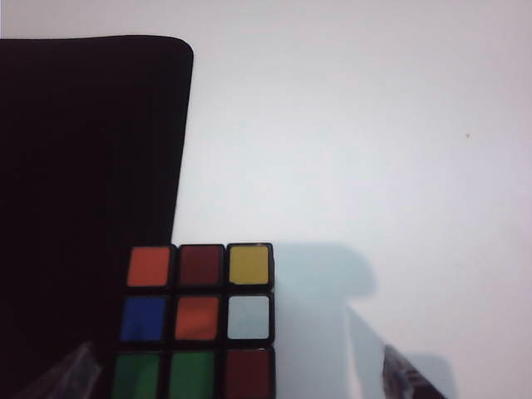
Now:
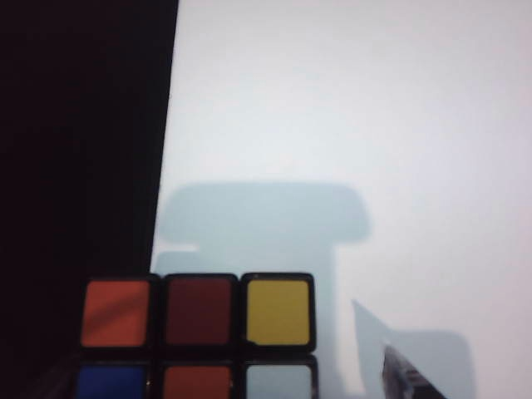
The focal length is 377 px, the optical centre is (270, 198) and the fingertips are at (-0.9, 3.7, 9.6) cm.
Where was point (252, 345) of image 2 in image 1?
[233, 285]
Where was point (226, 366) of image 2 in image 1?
[216, 297]
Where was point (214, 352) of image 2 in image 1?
[209, 289]
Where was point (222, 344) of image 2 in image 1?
[214, 283]
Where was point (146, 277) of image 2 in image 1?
[168, 246]
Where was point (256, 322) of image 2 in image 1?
[235, 270]
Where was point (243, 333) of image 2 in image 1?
[227, 277]
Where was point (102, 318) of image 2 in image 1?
[141, 270]
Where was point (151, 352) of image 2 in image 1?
[170, 290]
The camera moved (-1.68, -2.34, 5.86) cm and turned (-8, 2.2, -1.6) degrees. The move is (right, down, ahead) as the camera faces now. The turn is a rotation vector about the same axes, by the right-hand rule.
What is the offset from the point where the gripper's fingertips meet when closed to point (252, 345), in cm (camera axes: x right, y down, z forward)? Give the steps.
Same point in image 1: (233, 285)
Lens distortion: small
Without the rotation = (233, 285) rotated by (8, -2.2, 1.6) degrees = (218, 230)
Disparity in y = 230 - 345 = -115 px
Pixels from centre = 230 - 198 = 32 px
Depth = (focal length * move down - pixels from centre * move ahead) / disparity = (377 * (-2.34) - 32 * 5.86) / (-115) = (-882.18 - 187.52) / (-115) = -1069.7 / (-115) = 9.3 cm
Right of the camera = (x - centre x) * depth / focal length = (252 - 270) * 9.3 / 377 = -0.4 cm
Down from the camera = (y - centre y) * depth / focal length = (345 - 198) * 9.3 / 377 = 3.6 cm
Offset = (right, down, depth) - fingertips = (-0.4, 3.6, 9.3) - (-0.9, 3.7, 9.6) = (0.5, -0.1, -0.3) cm
Between the fingers? yes
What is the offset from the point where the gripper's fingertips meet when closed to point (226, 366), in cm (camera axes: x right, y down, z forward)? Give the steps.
Same point in image 1: (216, 297)
Lens distortion: small
Without the rotation = (216, 297) rotated by (8, -2.2, 1.6) degrees = (201, 241)
Disparity in y = 241 - 366 = -125 px
Pixels from centre = 241 - 198 = 43 px
Depth = (focal length * move down - pixels from centre * move ahead) / disparity = (377 * (-2.34) - 43 * 5.86) / (-125) = (-882.18 - 251.98) / (-125) = -1134.16 / (-125) = 9.1 cm
Right of the camera = (x - centre x) * depth / focal length = (226 - 270) * 9.1 / 377 = -1.1 cm
Down from the camera = (y - centre y) * depth / focal length = (366 - 198) * 9.1 / 377 = 4.1 cm
Offset = (right, down, depth) - fingertips = (-1.1, 4.1, 9.1) - (-0.9, 3.7, 9.6) = (-0.2, 0.4, -0.5) cm
Between the fingers? yes
